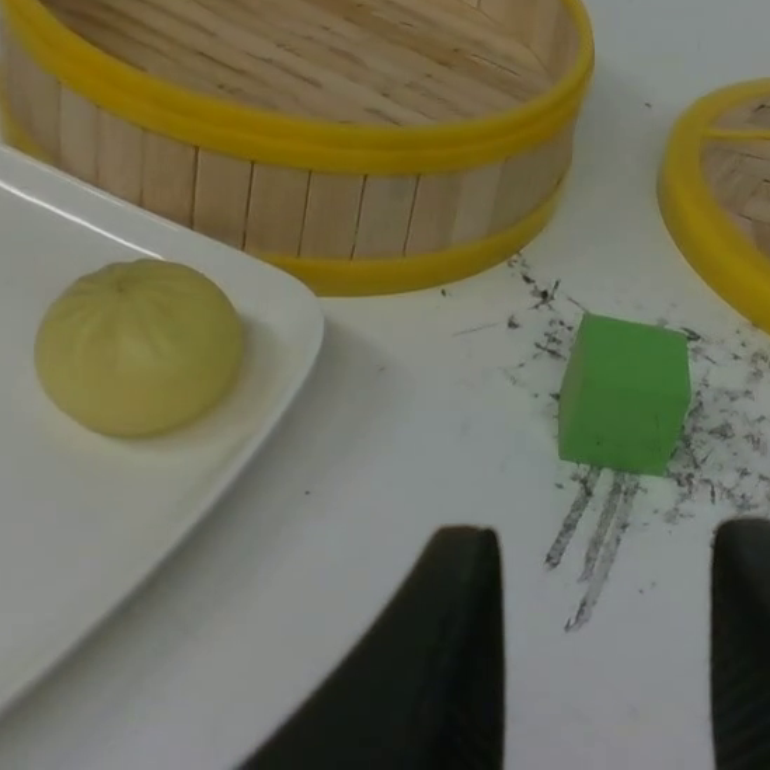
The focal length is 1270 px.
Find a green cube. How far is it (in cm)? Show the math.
Position in the image: (623, 396)
Edges: (611, 467), (640, 324)
Size in pixels = √((640 − 611)² + (467 − 324)²) = 146 px
True size ≈ 4.6 cm
Distance = focal length × true size / size in pixels = 1270 × 4.6 / 146 = 40.0 cm
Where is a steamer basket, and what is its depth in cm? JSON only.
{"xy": [299, 52], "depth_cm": 51.8}
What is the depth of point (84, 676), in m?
0.308
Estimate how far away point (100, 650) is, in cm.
31.5
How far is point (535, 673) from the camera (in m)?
0.337
